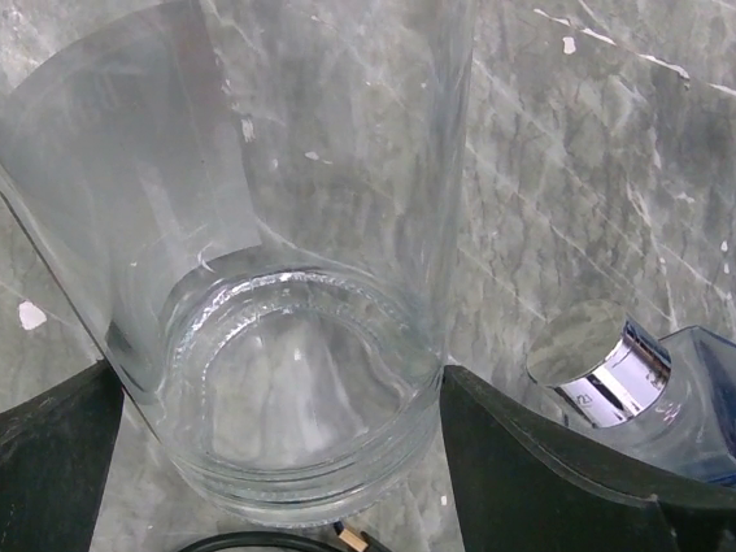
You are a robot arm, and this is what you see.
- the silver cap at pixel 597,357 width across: 3.5 centimetres.
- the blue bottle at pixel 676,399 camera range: 16.0 centimetres.
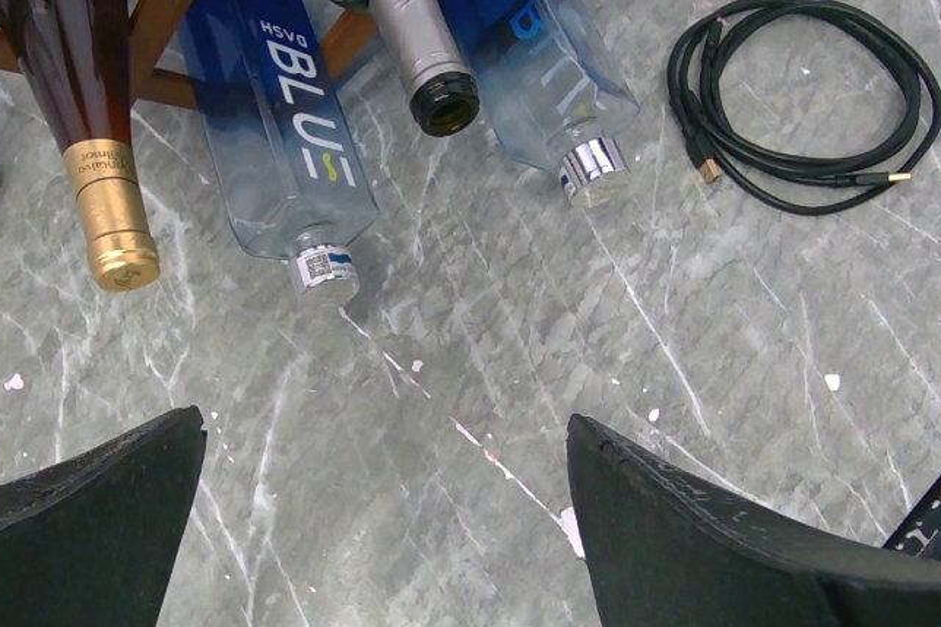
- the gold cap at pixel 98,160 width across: 2.6 centimetres.
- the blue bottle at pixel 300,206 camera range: 31.0 centimetres.
